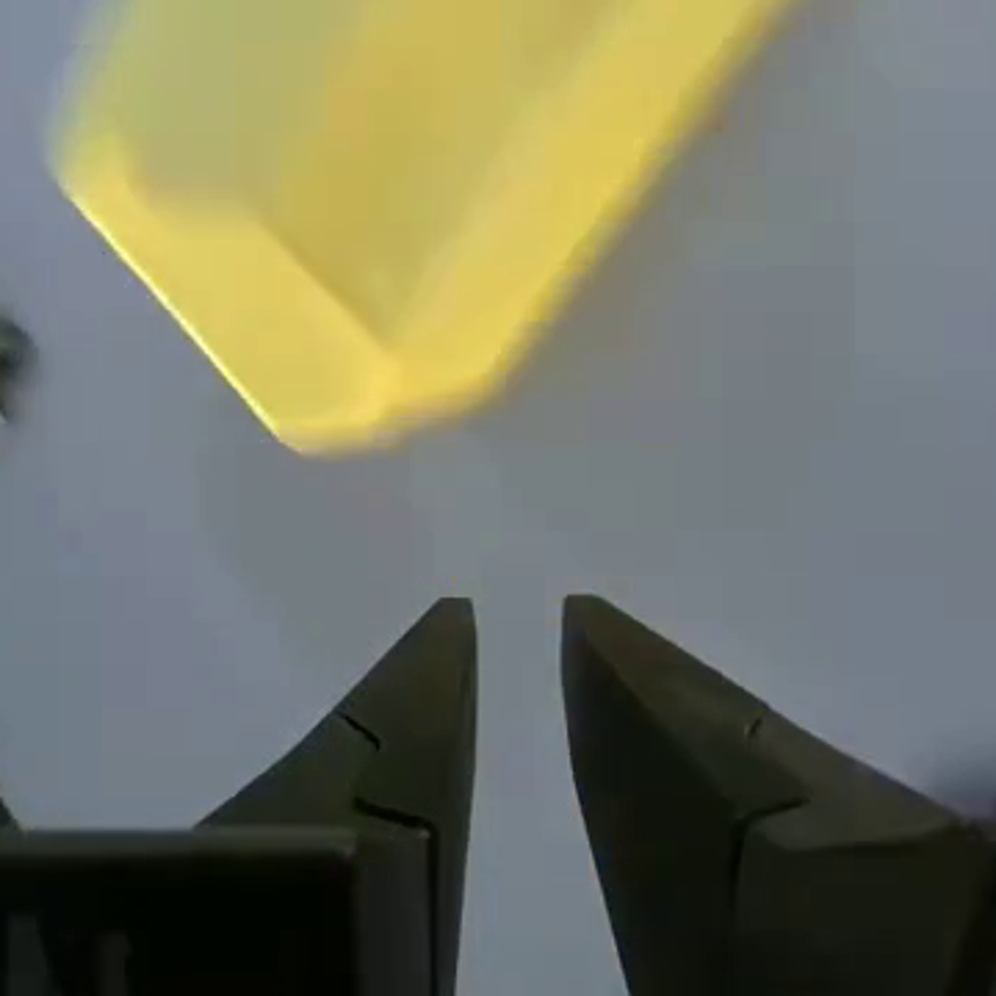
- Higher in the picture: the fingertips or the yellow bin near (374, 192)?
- the yellow bin near (374, 192)
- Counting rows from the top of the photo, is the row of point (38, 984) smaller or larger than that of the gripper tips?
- larger
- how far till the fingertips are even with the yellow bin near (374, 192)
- 17.7 cm
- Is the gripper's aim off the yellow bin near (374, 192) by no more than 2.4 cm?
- nope
